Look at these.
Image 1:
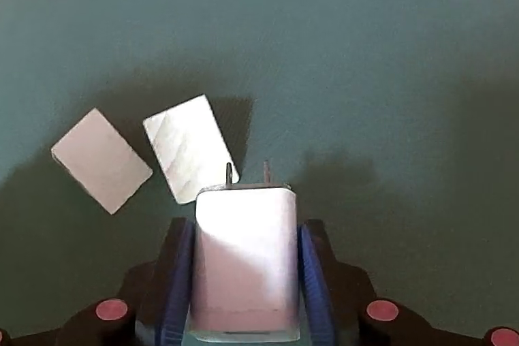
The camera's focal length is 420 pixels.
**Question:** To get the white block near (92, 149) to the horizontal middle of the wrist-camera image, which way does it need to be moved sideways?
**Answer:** Right.

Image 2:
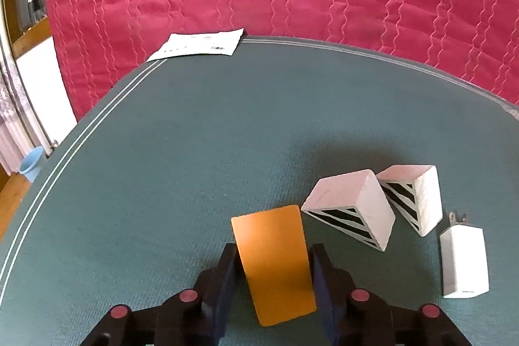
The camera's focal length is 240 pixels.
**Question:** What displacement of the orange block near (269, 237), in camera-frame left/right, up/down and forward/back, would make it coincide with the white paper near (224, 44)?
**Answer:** Left 8.0 cm; up 24.8 cm; forward 22.4 cm.

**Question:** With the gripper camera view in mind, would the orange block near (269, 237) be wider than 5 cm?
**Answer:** No.

